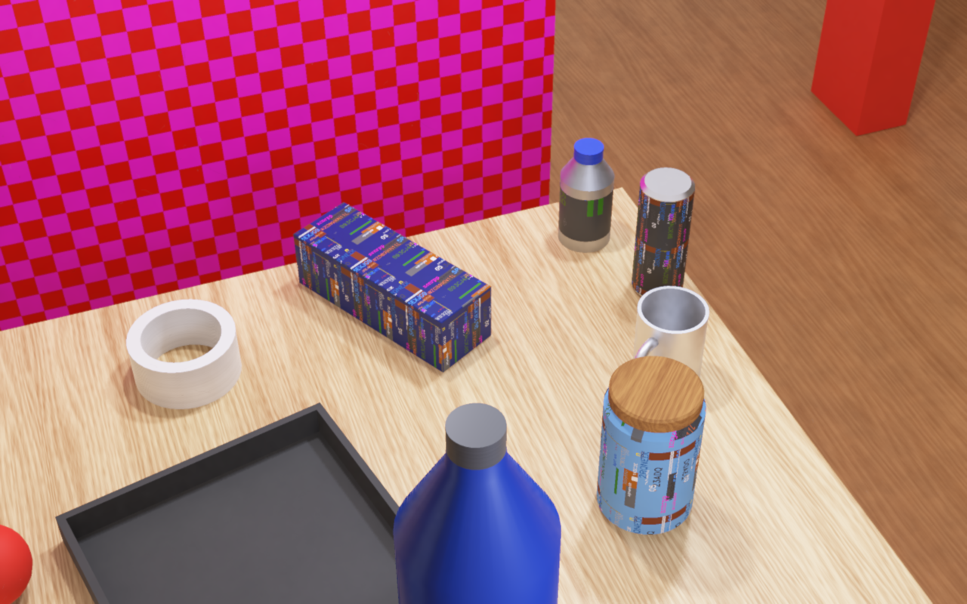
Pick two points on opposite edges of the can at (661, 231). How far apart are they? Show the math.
Actual size: about 5.1 cm
Opposite edges: (636, 230), (689, 234)
Size in pixels = sqrt((689 - 636)^2 + (234 - 230)^2) = 53 px
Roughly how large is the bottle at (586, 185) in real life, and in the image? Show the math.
Actual size: about 12.4 cm
Opposite edges: (583, 252), (589, 138)
Size in pixels = sqrt((589 - 583)^2 + (252 - 138)^2) = 114 px
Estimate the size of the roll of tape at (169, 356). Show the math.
Actual size: about 9.9 cm
Opposite edges: (130, 363), (237, 345)
Size in pixels = sqrt((237 - 130)^2 + (363 - 345)^2) = 109 px
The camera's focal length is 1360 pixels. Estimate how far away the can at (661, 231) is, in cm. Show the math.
Depth = focal length * actual size / size in pixels = 1360 * 5.1 / 53 = 130.9 cm
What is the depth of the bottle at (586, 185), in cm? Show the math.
Depth = focal length * actual size / size in pixels = 1360 * 12.4 / 114 = 147.9 cm
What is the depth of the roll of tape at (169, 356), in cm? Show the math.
Depth = focal length * actual size / size in pixels = 1360 * 9.9 / 109 = 123.5 cm
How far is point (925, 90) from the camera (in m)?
2.82
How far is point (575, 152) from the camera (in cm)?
138.4
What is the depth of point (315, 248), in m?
1.35
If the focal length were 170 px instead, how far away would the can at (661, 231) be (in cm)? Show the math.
Depth = focal length * actual size / size in pixels = 170 * 5.1 / 53 = 16.4 cm
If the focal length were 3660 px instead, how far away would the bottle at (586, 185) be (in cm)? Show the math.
Depth = focal length * actual size / size in pixels = 3660 * 12.4 / 114 = 398.1 cm
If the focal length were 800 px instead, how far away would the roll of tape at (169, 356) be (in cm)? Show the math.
Depth = focal length * actual size / size in pixels = 800 * 9.9 / 109 = 72.7 cm
